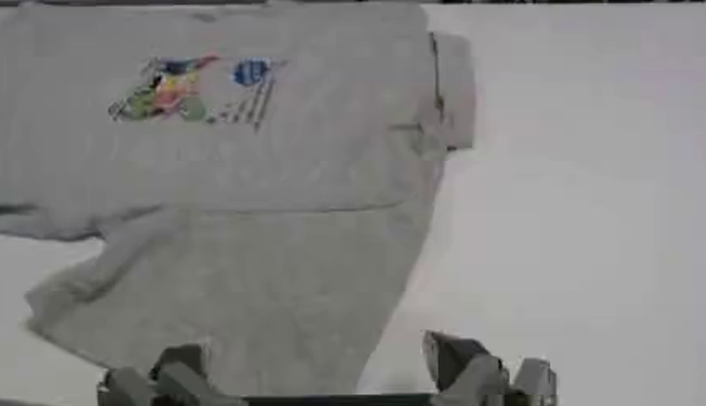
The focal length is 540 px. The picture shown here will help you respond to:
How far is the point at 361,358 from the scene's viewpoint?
0.847 ft

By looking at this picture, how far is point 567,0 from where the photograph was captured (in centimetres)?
115.6

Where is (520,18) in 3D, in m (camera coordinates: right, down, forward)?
(0.188, -0.208, 0.640)

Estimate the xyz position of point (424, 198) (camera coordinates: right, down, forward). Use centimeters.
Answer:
(4.6, -0.2, 35.9)

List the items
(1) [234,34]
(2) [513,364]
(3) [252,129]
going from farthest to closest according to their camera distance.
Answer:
(1) [234,34] → (3) [252,129] → (2) [513,364]

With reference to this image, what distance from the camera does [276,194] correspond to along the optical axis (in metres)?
0.364

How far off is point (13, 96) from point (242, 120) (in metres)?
0.253

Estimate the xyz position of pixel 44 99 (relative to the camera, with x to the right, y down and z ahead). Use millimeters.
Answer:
(-298, -100, 500)

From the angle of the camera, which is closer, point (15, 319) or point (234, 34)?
point (15, 319)

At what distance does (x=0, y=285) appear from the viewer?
0.300 metres

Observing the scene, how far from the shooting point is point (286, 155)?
40.3cm

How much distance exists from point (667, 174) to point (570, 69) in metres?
0.177

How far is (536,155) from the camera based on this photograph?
0.401 metres

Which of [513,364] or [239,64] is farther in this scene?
[239,64]

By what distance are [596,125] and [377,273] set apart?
238 mm

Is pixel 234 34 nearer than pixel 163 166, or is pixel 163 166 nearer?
pixel 163 166

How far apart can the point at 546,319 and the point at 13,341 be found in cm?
27.8

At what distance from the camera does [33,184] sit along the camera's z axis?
380mm

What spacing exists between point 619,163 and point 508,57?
0.197 metres

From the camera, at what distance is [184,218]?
342 mm

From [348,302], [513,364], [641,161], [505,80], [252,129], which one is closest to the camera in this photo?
[513,364]

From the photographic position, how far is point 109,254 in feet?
1.044

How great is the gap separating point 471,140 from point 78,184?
293 mm
